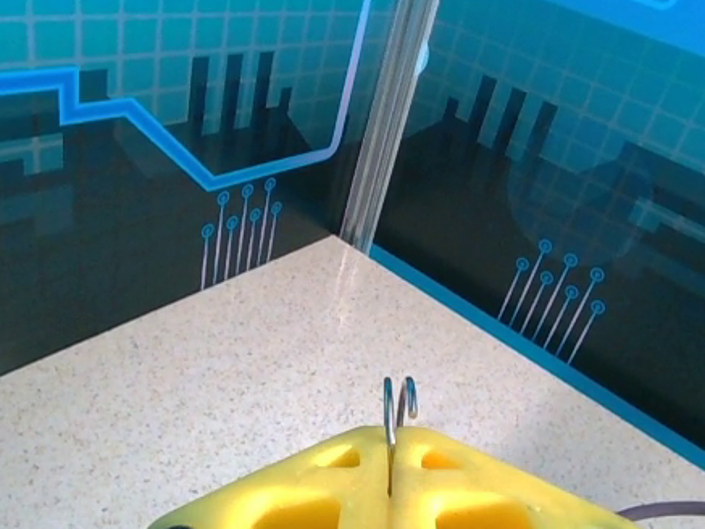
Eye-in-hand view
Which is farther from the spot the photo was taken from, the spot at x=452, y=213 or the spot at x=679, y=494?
The spot at x=452, y=213.
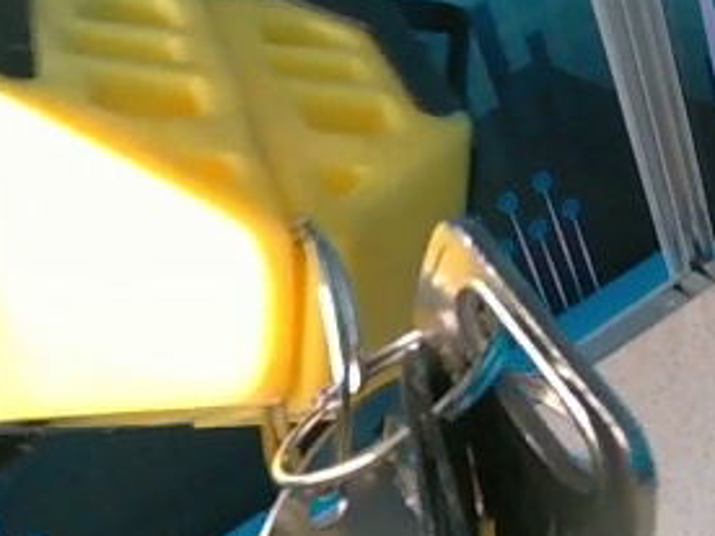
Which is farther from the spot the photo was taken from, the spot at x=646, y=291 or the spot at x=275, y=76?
The spot at x=646, y=291.
